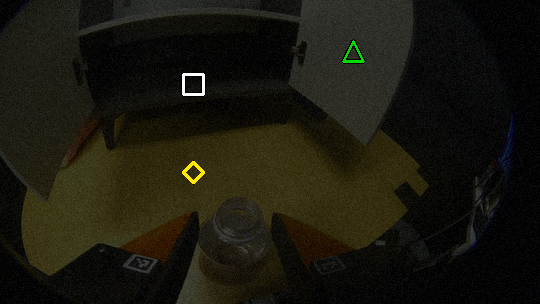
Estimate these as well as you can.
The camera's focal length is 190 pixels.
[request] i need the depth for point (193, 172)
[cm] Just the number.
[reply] 30.3
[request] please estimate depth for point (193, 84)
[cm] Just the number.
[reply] 32.0
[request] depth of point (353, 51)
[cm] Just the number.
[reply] 21.4
